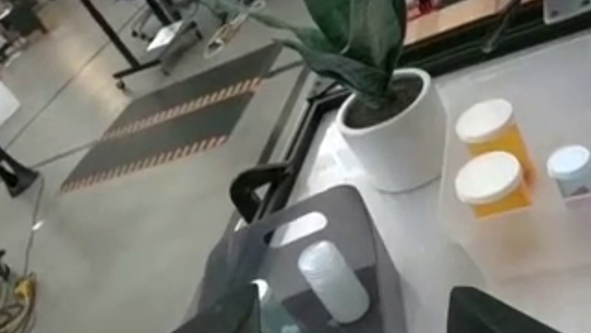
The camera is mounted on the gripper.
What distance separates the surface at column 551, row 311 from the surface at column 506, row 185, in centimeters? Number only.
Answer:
8.6
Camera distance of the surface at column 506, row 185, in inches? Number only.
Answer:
15.4
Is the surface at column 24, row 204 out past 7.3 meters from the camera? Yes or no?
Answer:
no
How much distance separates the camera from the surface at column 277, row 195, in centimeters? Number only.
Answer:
64.4
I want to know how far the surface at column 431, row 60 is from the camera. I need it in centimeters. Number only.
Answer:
70.6
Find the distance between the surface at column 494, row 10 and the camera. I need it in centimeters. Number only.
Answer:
72.8
